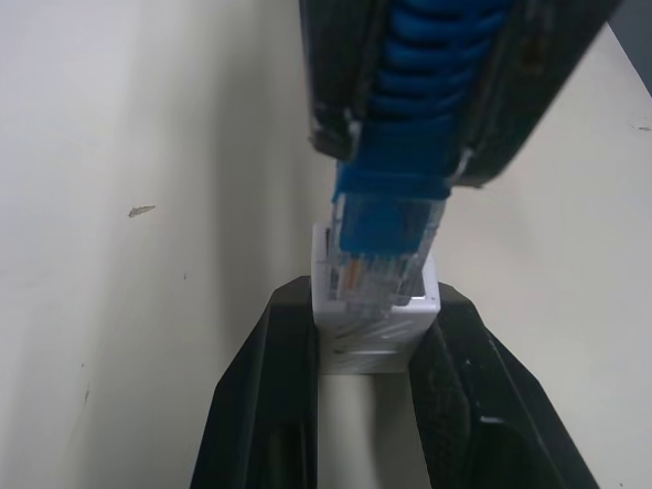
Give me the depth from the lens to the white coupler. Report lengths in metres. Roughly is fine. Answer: Looks like 0.07 m.
